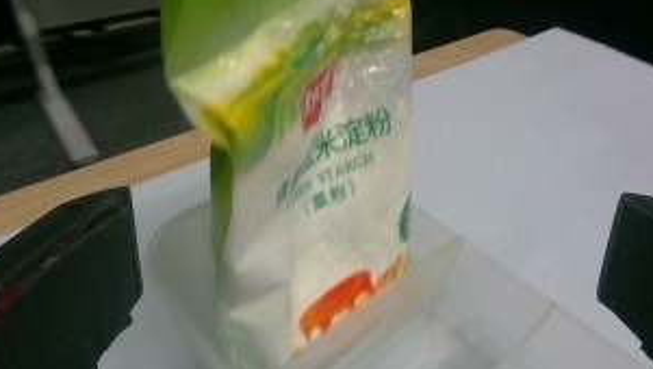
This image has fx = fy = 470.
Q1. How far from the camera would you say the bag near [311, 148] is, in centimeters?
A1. 17.8 cm

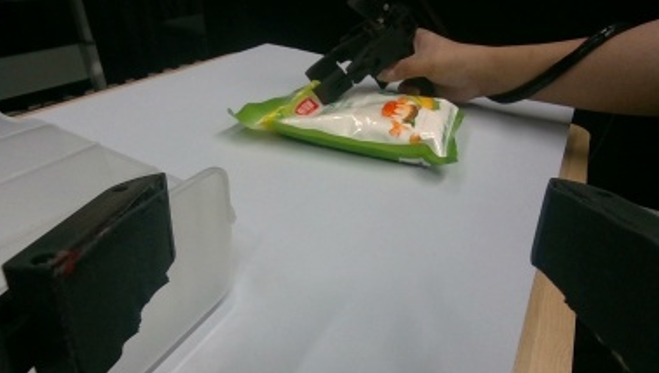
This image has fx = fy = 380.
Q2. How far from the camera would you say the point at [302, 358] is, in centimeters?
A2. 18.5 cm

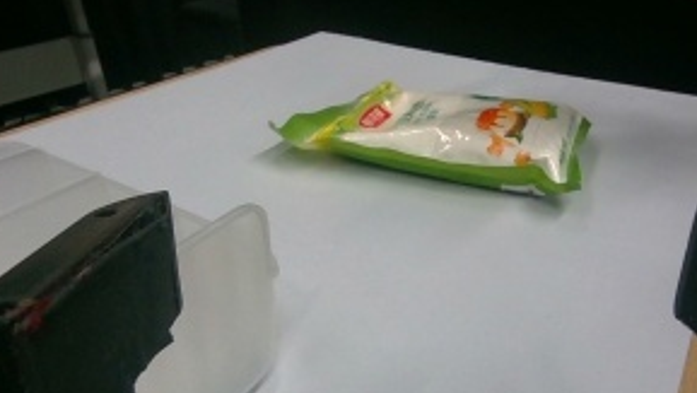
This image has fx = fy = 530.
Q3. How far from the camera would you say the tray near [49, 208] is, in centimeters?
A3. 23.7 cm

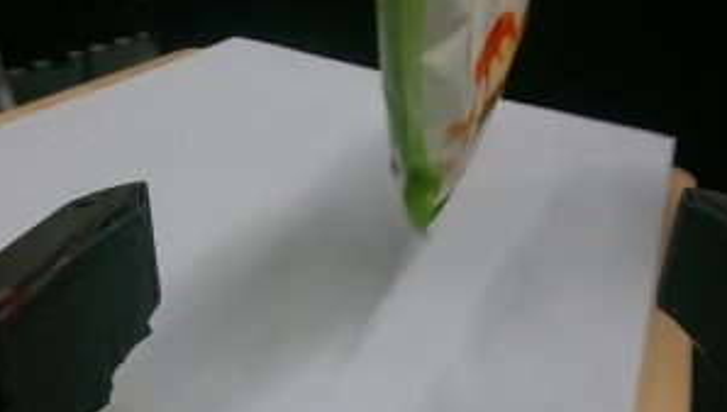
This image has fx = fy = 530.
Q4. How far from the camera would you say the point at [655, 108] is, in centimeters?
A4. 76.4 cm

